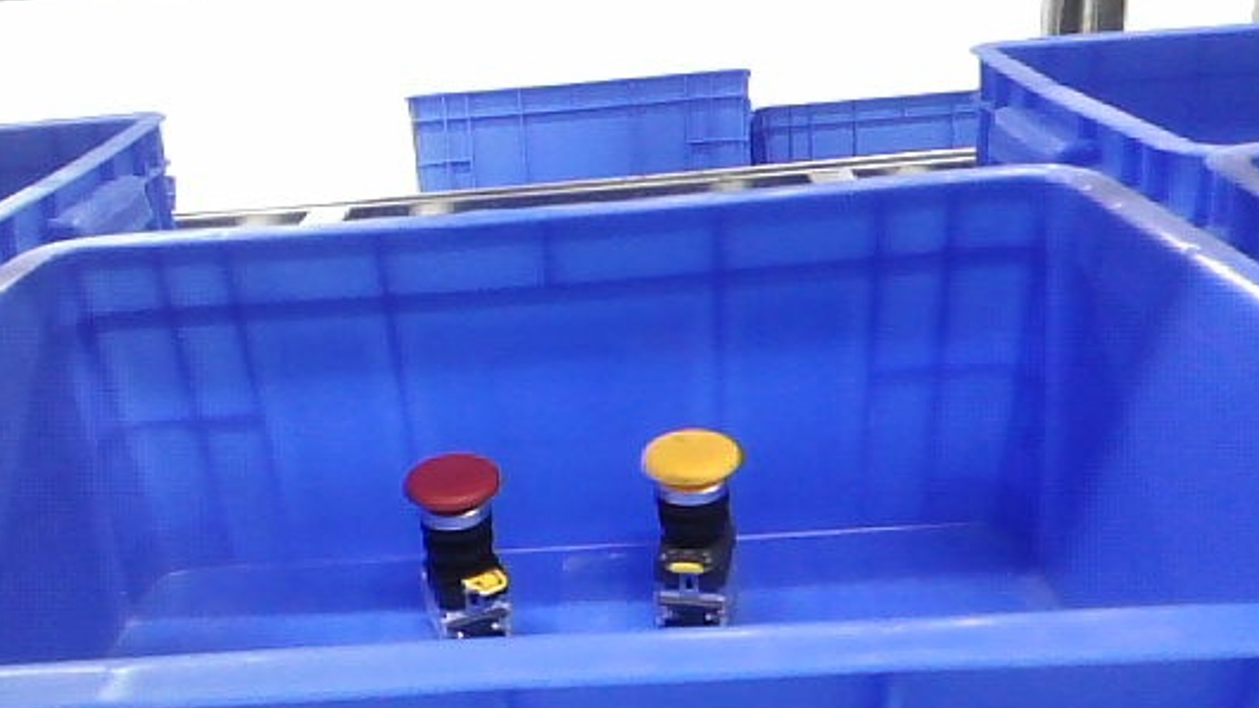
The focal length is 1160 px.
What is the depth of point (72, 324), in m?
0.481
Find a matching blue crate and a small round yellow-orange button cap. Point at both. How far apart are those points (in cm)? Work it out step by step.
Matching blue crate: pixel (908, 124), depth ≈ 167.4 cm
Small round yellow-orange button cap: pixel (685, 459), depth ≈ 44.8 cm
Difference in the image plane ≈ 71.1 cm
Depth difference = 167.4 − 44.8 = 122.6 cm
Straight-line distance = √(difference in the image plane² + depth difference²) = √(71.1² + 122.6²) = 141.7 cm
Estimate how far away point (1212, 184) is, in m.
0.449
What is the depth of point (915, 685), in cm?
20.3
